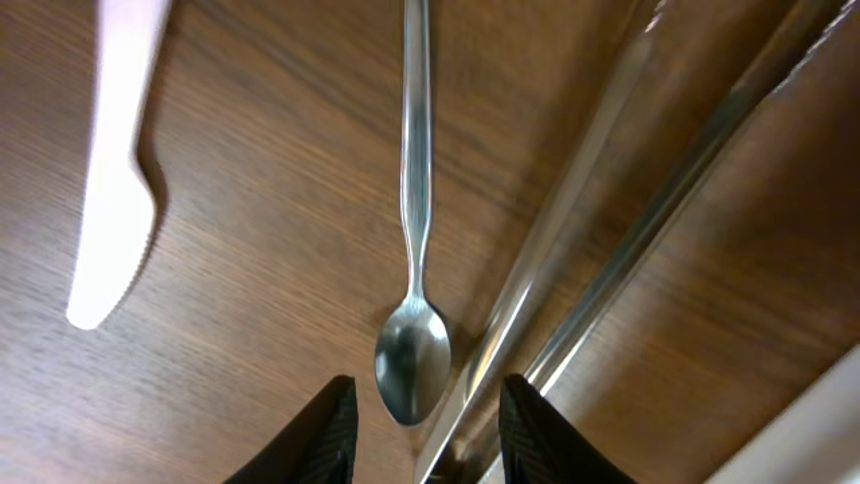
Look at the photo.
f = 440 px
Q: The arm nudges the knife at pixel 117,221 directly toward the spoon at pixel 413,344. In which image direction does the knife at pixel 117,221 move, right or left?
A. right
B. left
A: A
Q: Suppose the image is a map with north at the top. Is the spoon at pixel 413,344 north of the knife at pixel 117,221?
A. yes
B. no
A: B
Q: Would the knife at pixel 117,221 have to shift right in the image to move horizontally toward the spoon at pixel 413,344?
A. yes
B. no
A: A
